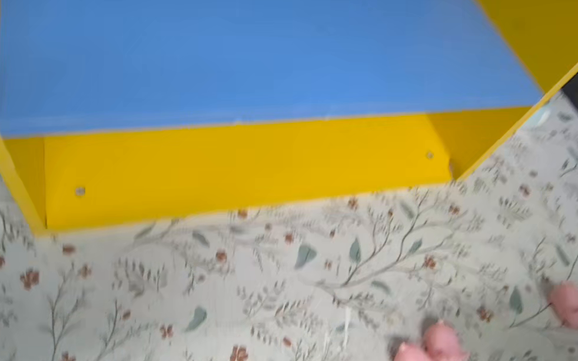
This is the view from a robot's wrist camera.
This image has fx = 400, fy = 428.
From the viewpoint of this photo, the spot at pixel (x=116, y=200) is 38.2 cm away.
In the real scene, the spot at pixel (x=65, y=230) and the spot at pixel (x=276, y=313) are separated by 21.5 cm, point to point.
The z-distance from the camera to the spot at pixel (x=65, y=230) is 35.7 cm.
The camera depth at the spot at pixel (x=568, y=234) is 55.0 cm.
